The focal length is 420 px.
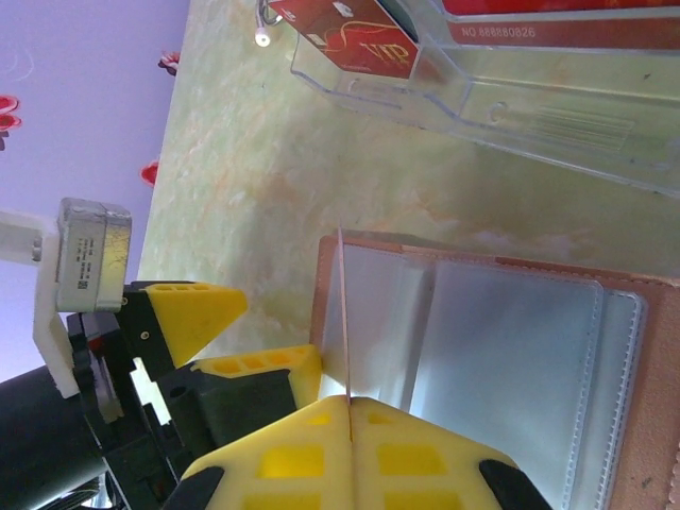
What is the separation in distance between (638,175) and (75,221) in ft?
0.607

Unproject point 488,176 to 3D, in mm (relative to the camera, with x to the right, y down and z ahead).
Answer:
(53, -29, 151)

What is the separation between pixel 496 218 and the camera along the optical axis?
0.479 ft

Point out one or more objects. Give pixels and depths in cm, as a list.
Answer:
- open card holder (510, 351): 12.6 cm

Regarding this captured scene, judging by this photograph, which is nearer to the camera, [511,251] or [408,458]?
[408,458]

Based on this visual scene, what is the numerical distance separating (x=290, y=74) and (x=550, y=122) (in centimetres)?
20.6

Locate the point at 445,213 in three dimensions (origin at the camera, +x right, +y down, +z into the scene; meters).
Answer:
(0.041, -0.017, 0.164)

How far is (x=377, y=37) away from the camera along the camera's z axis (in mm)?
165

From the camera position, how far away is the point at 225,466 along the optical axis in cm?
6.4

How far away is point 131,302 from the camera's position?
24.4 centimetres

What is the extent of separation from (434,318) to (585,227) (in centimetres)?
5.8

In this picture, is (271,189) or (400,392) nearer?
(400,392)

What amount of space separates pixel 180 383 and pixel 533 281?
0.423 feet

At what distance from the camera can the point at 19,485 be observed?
0.153 metres

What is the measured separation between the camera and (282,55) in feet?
1.008

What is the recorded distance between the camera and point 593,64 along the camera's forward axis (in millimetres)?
127

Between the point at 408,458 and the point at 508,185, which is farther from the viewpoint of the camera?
the point at 508,185

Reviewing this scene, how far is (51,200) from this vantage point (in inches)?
22.27
